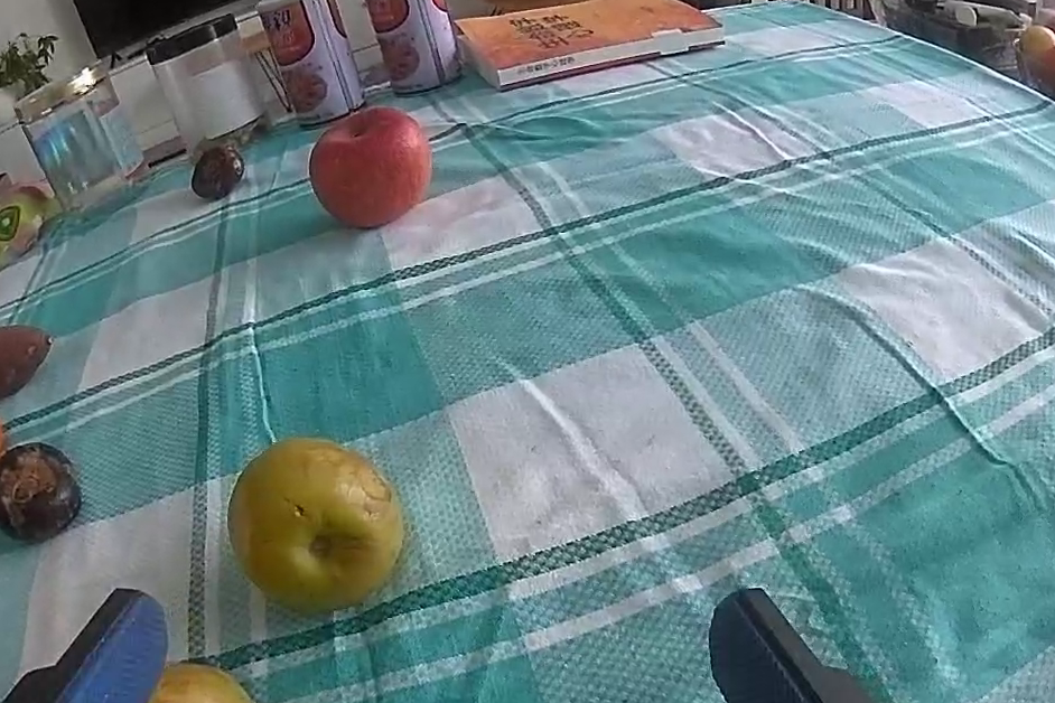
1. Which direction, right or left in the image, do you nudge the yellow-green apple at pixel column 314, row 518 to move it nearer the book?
right
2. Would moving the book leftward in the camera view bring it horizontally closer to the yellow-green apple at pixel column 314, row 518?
yes
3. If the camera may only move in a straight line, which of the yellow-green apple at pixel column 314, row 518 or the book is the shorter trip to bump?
the yellow-green apple
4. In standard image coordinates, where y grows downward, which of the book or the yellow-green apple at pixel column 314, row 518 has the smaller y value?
the book
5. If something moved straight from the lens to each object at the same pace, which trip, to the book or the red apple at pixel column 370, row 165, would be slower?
the book
